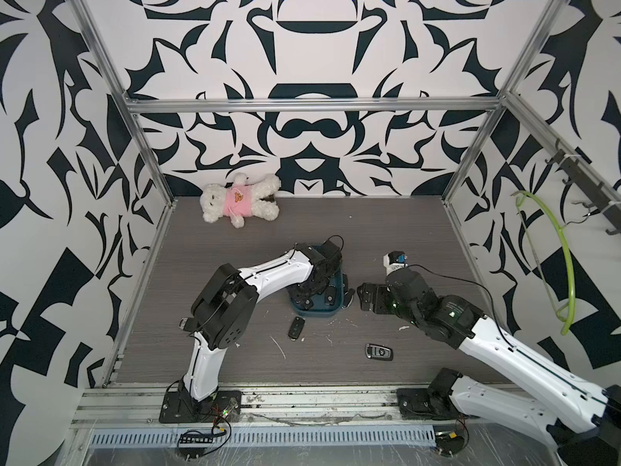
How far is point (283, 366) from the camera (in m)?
0.827
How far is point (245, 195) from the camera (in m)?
1.103
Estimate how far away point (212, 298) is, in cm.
52.2
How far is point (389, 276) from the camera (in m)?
0.595
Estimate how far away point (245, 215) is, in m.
1.110
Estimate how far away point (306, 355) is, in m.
0.844
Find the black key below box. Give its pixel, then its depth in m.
(296, 326), 0.873 m
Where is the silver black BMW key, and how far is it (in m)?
(377, 352), 0.827 m
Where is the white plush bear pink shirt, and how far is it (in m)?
(238, 201), 1.103 m
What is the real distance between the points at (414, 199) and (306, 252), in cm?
75.6
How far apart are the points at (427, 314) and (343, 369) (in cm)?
36.2
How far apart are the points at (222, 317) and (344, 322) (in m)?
0.493
